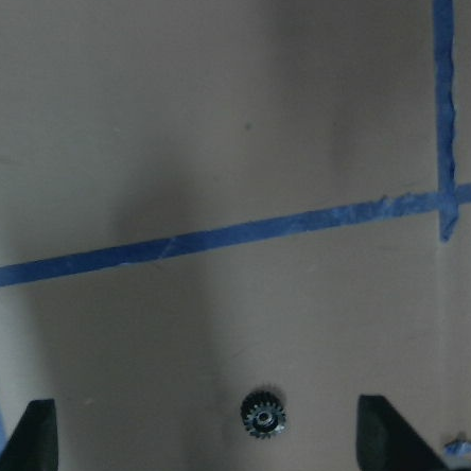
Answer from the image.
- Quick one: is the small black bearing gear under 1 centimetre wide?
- No
